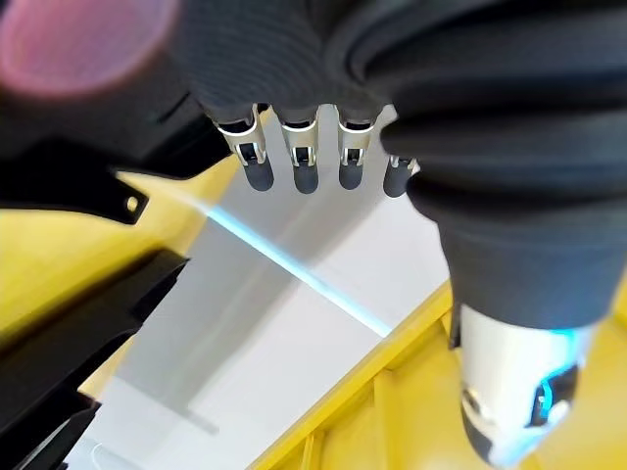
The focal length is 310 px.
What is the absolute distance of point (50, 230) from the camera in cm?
16.1

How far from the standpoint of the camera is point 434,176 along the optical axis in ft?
0.21

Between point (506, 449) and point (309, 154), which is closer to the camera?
point (506, 449)

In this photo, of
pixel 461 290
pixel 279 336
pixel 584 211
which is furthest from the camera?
pixel 279 336

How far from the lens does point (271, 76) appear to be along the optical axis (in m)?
0.07

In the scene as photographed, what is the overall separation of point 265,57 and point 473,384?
0.09 meters

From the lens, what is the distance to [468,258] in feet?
0.21

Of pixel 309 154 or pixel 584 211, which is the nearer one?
pixel 584 211

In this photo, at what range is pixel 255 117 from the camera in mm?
120

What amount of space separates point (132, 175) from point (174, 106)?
0.06 metres

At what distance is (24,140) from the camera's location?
0.12 meters

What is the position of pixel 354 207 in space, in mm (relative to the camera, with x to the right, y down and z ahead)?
(79, -107, 719)

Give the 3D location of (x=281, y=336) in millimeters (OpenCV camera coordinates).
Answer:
(-115, 248, 906)

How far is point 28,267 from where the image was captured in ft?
0.53

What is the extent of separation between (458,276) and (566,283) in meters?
0.02

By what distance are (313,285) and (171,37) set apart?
0.76m

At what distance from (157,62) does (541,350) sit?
6.15 inches

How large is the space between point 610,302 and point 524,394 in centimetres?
2.5

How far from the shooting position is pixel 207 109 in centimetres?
10.1

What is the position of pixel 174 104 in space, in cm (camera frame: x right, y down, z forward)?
(-7.2, -7.3, 15.1)

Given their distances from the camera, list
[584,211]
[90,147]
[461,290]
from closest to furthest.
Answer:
[584,211] → [461,290] → [90,147]

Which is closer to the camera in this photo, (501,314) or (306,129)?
(501,314)

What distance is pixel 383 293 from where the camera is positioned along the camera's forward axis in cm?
81.3
